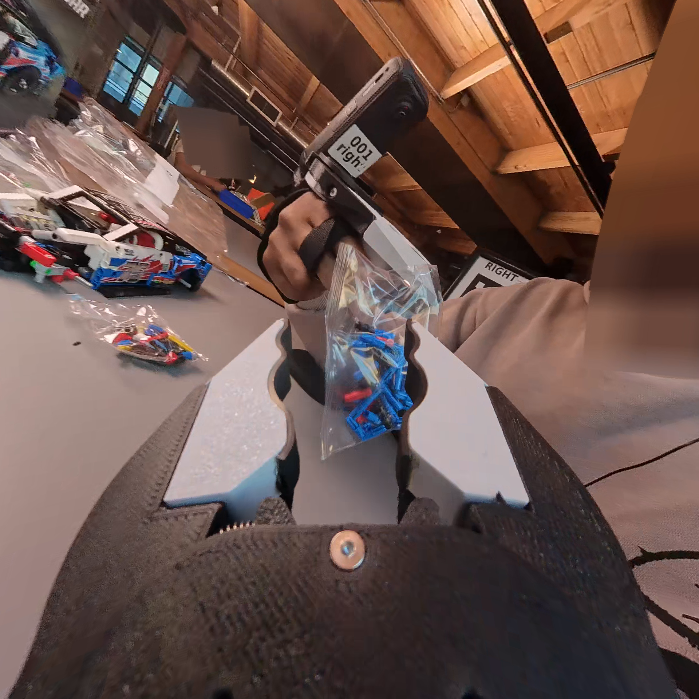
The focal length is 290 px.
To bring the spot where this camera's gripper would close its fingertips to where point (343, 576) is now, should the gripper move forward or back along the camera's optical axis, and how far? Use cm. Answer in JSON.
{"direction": "back", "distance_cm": 10.6}

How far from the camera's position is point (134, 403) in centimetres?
20.0

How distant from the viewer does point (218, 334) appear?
374mm

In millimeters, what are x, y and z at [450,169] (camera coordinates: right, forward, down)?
(1367, 3954, -2427)

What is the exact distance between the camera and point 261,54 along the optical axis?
16.237ft

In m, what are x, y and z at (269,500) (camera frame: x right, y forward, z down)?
(-0.016, 0.060, 0.031)

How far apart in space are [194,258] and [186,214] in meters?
0.116

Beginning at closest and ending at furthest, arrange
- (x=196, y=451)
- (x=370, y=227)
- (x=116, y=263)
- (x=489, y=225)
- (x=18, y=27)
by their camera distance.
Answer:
(x=196, y=451) → (x=370, y=227) → (x=116, y=263) → (x=18, y=27) → (x=489, y=225)

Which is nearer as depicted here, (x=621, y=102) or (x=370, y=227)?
(x=370, y=227)

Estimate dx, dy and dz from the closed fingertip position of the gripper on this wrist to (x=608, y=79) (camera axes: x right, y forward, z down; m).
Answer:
(2.205, 2.340, -2.280)

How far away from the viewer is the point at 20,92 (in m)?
0.400

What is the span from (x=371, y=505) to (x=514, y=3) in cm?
334.7

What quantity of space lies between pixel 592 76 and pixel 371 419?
3.855 metres

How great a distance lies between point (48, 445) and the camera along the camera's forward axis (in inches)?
5.74

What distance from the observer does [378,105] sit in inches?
8.56

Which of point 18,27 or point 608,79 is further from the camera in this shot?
point 608,79

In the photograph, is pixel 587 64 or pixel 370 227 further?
pixel 587 64

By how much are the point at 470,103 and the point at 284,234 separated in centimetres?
477.5

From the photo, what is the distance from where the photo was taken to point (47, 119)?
44.7 centimetres

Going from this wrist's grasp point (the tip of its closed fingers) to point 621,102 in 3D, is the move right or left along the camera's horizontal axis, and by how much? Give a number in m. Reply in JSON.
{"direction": "right", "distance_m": 2.409}

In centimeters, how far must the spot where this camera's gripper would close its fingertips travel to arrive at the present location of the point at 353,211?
8.6

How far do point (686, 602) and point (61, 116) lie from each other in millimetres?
926

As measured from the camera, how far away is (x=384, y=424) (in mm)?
143

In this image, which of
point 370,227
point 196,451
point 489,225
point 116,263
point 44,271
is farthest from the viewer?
point 489,225

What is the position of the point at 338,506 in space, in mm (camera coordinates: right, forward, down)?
(-9, 237, 127)

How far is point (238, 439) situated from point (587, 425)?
31.4 centimetres

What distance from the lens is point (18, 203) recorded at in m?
0.259
